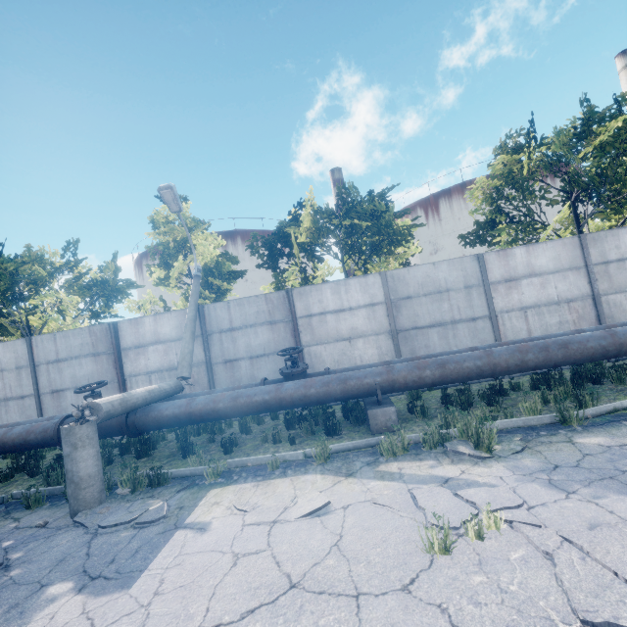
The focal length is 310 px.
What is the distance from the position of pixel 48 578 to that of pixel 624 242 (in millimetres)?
14102

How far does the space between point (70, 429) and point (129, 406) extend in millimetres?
1155

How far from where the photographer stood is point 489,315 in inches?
363

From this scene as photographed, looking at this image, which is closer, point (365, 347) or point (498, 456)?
point (498, 456)

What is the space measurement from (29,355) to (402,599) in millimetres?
12578

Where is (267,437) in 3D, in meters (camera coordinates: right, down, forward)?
(-1.03, 2.81, 7.10)

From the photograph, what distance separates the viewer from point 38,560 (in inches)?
156

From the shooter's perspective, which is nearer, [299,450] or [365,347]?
[299,450]

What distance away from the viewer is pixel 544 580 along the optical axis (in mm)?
2475

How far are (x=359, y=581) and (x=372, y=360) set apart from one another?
6862 millimetres

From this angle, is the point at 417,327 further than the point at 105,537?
Yes

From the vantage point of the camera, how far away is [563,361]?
6184mm

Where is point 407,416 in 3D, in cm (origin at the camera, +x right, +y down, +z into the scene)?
(215, 237, 719)

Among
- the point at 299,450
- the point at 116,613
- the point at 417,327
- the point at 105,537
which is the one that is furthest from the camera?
the point at 417,327

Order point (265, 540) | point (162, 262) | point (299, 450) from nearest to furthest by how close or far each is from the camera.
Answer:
1. point (265, 540)
2. point (299, 450)
3. point (162, 262)

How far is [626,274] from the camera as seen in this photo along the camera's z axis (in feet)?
29.5

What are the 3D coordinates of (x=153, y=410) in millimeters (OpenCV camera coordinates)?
(-3501, 2130, 6852)

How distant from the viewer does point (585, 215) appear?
12945 millimetres

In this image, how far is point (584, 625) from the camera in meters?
2.09

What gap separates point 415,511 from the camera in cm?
361

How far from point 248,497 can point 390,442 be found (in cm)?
242

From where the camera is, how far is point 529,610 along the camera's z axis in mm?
2256

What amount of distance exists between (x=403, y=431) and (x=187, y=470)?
403 centimetres
